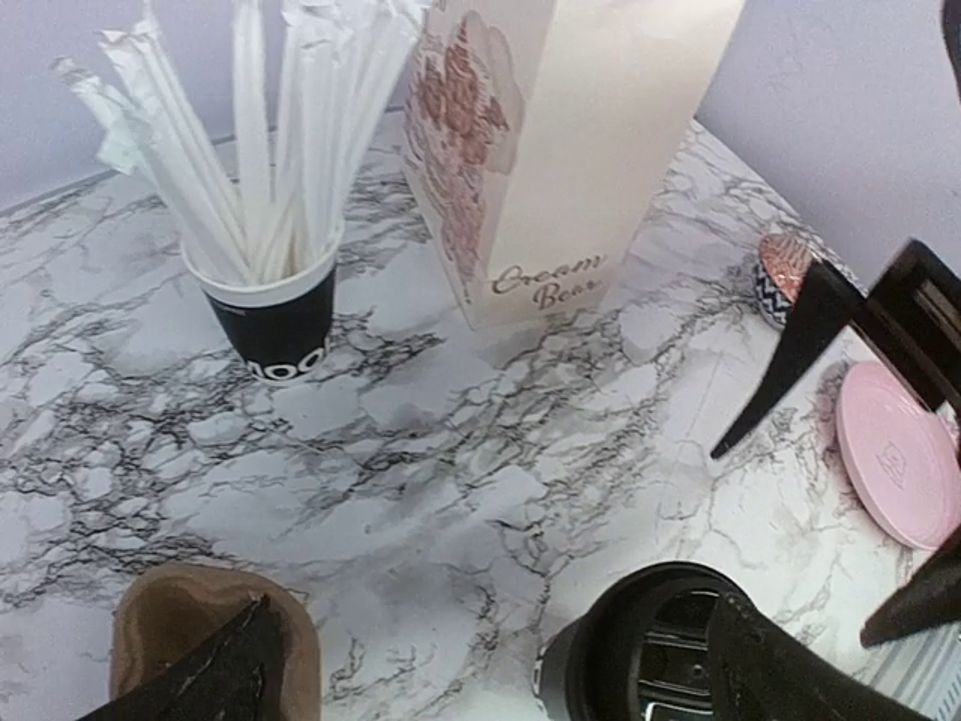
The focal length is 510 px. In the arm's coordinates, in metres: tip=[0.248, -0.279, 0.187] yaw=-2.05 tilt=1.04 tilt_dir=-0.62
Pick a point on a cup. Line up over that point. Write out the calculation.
Cup: pixel (278, 322)
Spot straight below the gripper: (424, 657)
Offset right in the picture ≈ -0.090 m
Offset up in the picture ≈ 0.152 m
Picture right, in the arm's axes = (cos(yaw), sin(yaw)) = (cos(-2.05), sin(-2.05)) = (-0.461, -0.887)
Picture up, in the arm's axes = (-sin(yaw), cos(yaw)) = (0.887, -0.461)
Move = offset right × picture right + offset up × picture up = -0.090 × (-0.461, -0.887) + 0.152 × (0.887, -0.461) = (0.176, 0.010) m
Target = tip + move = (0.248, -0.279) + (0.176, 0.010) = (0.424, -0.269) m
Length of the move = √(0.176² + 0.010²) = 0.176 m
Lined up before moving (within 0.02 m)? 0.176 ≥ 0.02, so no
